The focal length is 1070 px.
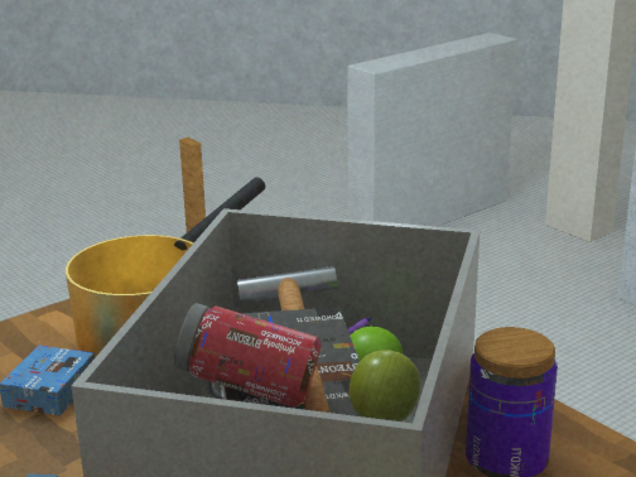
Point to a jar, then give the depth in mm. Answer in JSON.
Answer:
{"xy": [511, 403], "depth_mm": 1009}

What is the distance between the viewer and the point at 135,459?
92.4cm

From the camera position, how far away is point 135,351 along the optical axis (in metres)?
1.017

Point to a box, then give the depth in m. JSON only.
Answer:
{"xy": [44, 380], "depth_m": 1.183}

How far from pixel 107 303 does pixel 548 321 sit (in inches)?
71.12

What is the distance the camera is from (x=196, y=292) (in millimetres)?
1168

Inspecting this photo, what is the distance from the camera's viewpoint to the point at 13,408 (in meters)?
1.187

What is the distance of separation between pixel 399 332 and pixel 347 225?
0.146 meters

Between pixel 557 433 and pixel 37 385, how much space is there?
0.563 metres

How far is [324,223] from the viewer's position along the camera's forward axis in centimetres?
122.7

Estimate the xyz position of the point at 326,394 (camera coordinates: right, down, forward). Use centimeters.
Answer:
(0.8, 14.9, 102.3)

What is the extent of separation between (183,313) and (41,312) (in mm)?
339

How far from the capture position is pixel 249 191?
1.456 m

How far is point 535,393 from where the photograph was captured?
3.305ft

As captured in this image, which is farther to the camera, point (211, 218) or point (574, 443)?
point (211, 218)

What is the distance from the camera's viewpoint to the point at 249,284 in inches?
47.12

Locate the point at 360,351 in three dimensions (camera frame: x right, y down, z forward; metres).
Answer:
(0.046, 0.122, 1.159)
